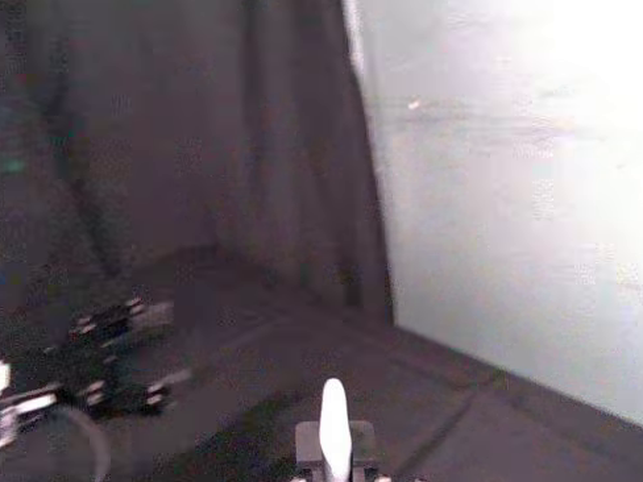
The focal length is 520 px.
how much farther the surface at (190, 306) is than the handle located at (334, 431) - 22 in.
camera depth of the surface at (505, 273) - 32 in.
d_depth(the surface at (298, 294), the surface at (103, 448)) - 9 in.
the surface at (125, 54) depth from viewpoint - 30 in.
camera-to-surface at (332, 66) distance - 33 in.
